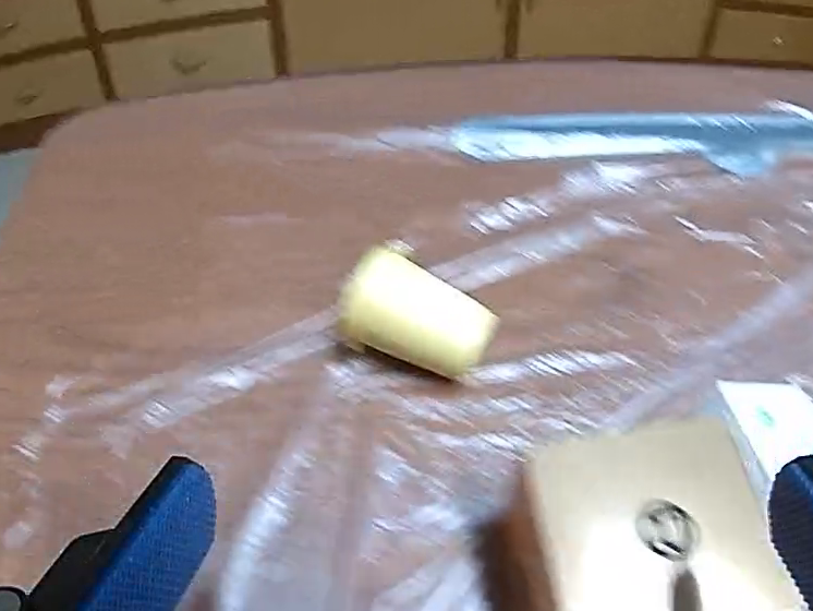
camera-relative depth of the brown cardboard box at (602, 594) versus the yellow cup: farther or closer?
Closer

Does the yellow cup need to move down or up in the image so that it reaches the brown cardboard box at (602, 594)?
Down

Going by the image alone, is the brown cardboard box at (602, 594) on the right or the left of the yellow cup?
Right

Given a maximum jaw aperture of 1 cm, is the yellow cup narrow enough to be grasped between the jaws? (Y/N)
N

